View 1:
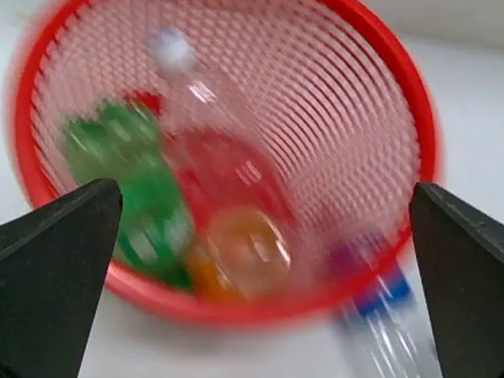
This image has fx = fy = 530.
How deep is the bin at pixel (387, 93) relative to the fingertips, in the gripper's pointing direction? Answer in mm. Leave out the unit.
199

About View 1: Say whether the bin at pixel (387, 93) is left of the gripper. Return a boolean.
False

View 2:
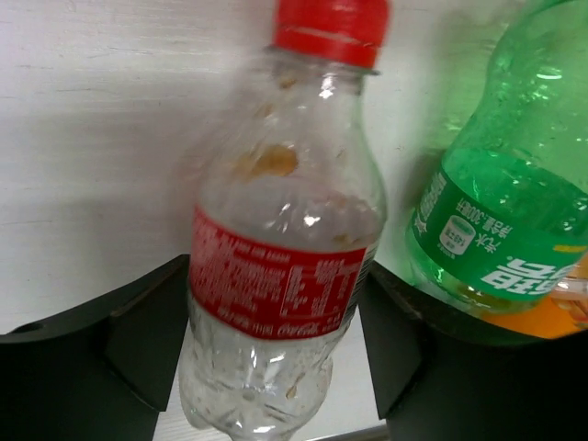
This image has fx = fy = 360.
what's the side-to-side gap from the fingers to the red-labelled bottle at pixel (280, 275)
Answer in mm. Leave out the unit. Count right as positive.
4

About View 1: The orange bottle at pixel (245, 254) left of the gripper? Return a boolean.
True

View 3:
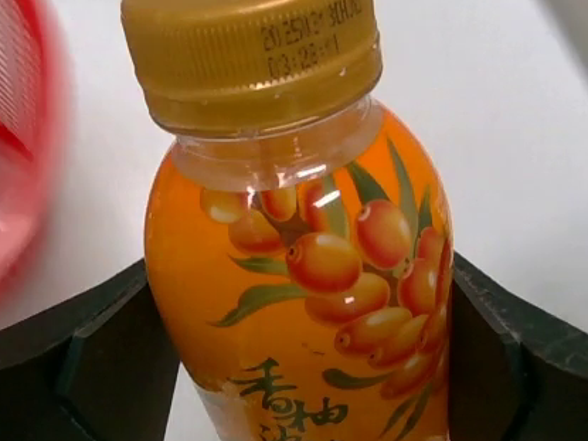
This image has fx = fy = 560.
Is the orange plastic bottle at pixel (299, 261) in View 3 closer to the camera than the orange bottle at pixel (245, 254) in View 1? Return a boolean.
True

